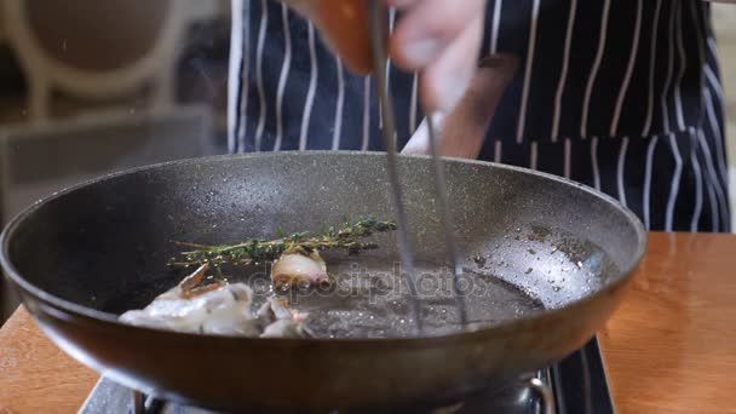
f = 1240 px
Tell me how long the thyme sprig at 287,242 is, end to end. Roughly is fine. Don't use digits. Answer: Ten centimetres
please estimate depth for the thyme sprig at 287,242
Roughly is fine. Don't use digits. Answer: Fifty-seven centimetres
